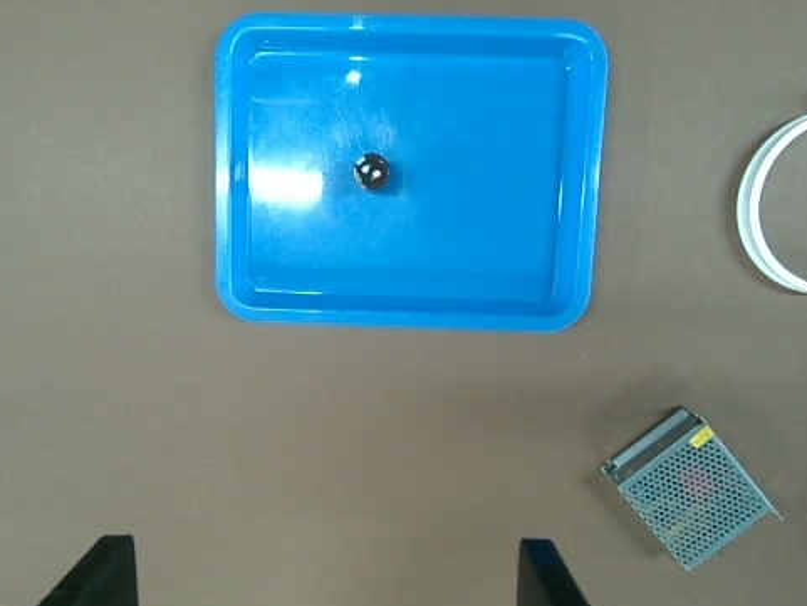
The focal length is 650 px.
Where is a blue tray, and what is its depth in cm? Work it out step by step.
Pixel: (480, 108)
Edge pixels: (216, 167), (597, 176)
Size in pixels = sqrt((597 - 216)**2 + (176 - 167)**2) = 381 px
Actual size ~ 33.2 cm
Distance = focal length * actual size / size in pixels = 650 * 33.2 / 381 = 56.6 cm
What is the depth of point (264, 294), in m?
0.606
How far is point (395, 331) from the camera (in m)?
0.614
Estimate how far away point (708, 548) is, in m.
0.600
